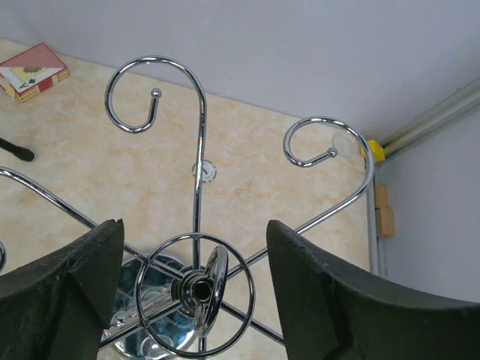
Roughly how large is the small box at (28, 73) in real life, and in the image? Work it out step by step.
Actual size ~ 9.7 cm
Edges: (3, 87), (57, 57)
Size in pixels = sqrt((57 - 3)**2 + (87 - 57)**2) = 62 px
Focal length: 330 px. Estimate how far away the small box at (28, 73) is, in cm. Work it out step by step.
Distance from the camera = focal length * actual size / size in pixels = 330 * 9.7 / 62 = 51.6 cm
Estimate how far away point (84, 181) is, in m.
0.486
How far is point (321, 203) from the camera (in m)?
0.562
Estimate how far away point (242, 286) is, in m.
0.481
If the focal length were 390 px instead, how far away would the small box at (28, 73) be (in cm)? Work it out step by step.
Distance from the camera = focal length * actual size / size in pixels = 390 * 9.7 / 62 = 61.0 cm
